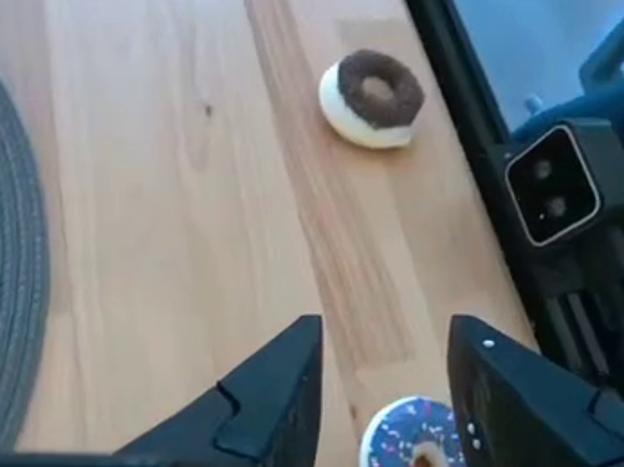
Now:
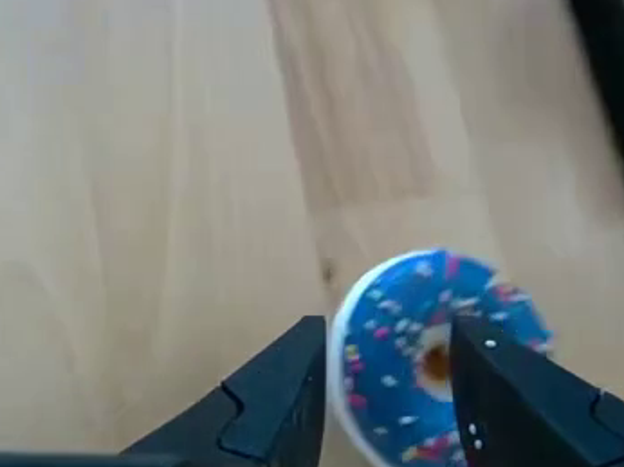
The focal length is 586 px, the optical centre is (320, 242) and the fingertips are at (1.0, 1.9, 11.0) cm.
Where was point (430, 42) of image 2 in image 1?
[403, 253]
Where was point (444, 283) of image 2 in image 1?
[423, 418]
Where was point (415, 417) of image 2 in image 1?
out of view
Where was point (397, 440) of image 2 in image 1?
out of view
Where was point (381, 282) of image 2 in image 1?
[387, 419]
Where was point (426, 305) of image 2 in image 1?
[414, 432]
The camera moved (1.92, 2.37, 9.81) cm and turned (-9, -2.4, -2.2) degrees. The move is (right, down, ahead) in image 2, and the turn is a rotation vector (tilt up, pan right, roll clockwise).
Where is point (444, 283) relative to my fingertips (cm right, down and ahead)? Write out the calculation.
In image 1: (423, 418)
Lens distortion: small
Corrected for the turn = (423, 418) rotated by (9, 2.4, 2.2) degrees = (440, 327)
Parallax in y = 327 - 283 = 44 px
Pixels from centre = 327 - 242 = 85 px
Depth = (focal length * move down - pixels from centre * move ahead) / parallax = (586 * 2.37 - 85 * 9.81) / 44 = (1388.82 - 833.85) / 44 = 554.97 / 44 = 12.6 cm
Right of the camera = (x - centre x) * depth / focal length = (444 - 320) * 12.6 / 586 = 2.7 cm
Down from the camera = (y - centre y) * depth / focal length = (283 - 242) * 12.6 / 586 = 0.9 cm
Offset = (right, down, depth) - fingertips = (2.7, 0.9, 12.6) - (1.0, 1.9, 11.0) = (1.7, -1.0, 1.6) cm
Between the fingers? no
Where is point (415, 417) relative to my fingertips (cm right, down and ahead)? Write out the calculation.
In image 1: out of view, so can't triangulate
Depth by eye: about 11.7 cm
Right of the camera = (x - centre x) * depth / focal length = (415 - 320) * 11.7 / 586 = 1.9 cm
Down from the camera = (y - centre y) * depth / focal length = (417 - 242) * 11.7 / 586 = 3.5 cm
Offset = (right, down, depth) - fingertips = (1.9, 3.5, 11.7) - (1.0, 1.9, 11.0) = (0.9, 1.6, 0.7) cm
Between the fingers? maybe
